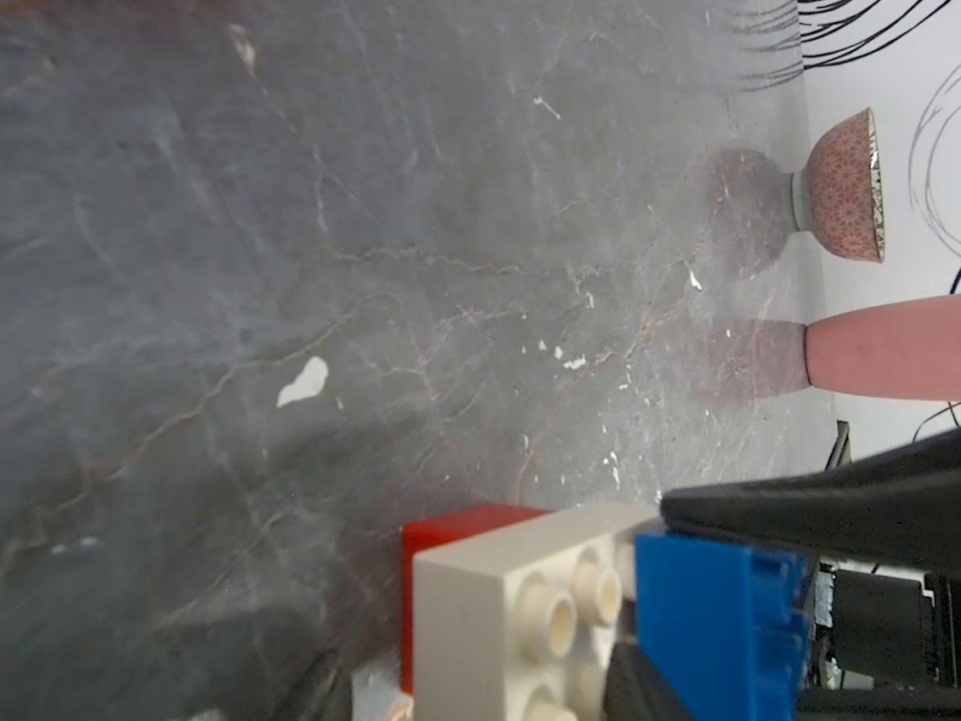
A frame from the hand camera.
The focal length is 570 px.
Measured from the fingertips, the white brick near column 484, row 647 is 1.7 cm away.
